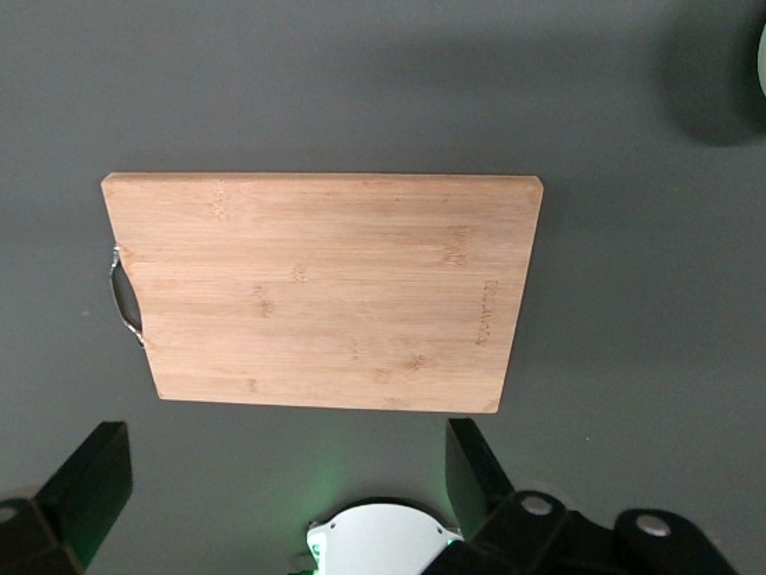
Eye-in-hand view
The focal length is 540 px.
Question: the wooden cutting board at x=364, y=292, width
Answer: 32.5cm

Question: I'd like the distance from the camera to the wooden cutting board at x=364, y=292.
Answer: 44.6cm

